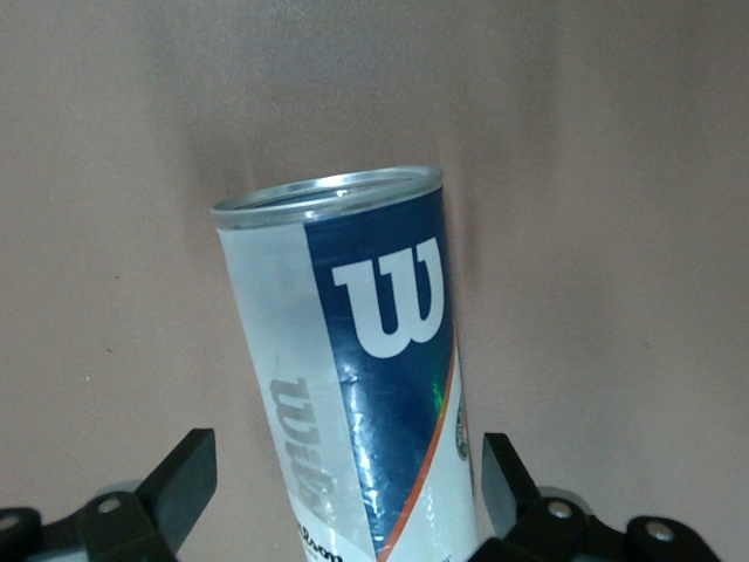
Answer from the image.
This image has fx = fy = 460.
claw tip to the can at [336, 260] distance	3.2in
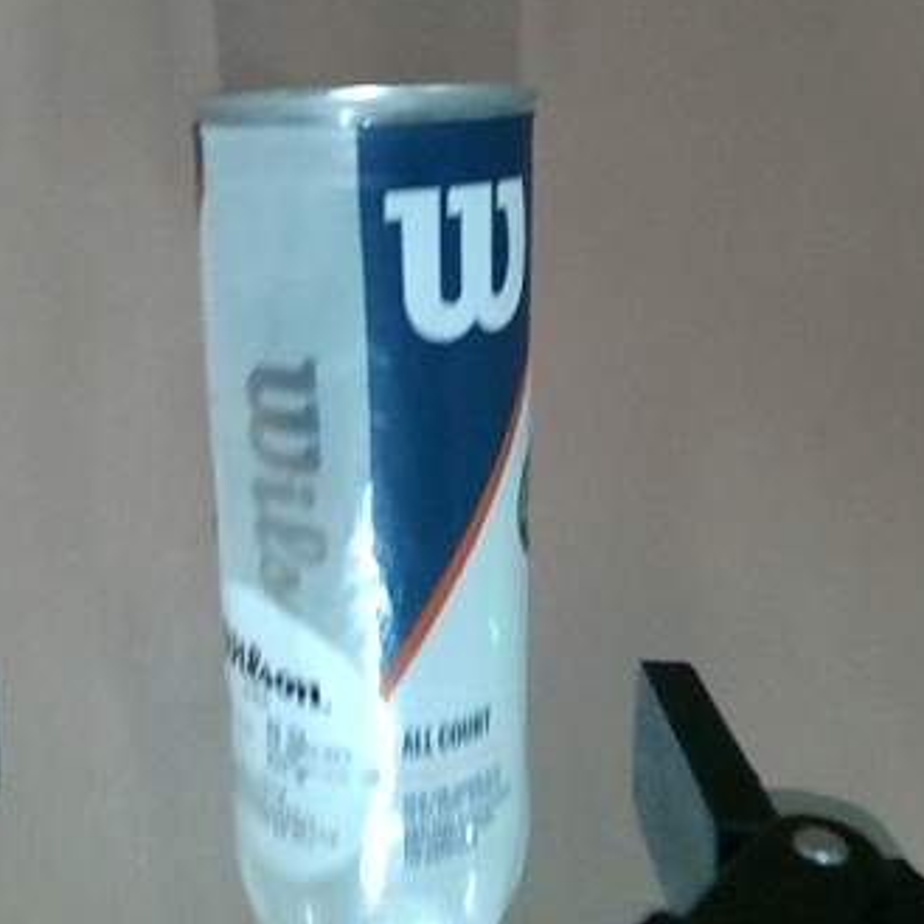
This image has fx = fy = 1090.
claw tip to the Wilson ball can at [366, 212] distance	3.7in
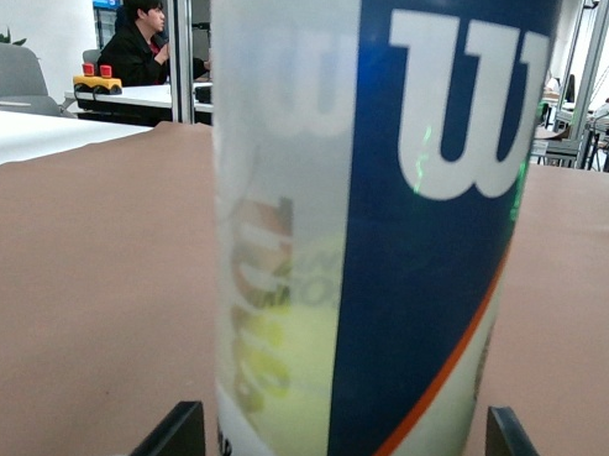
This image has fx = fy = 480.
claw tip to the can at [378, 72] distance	5.0in
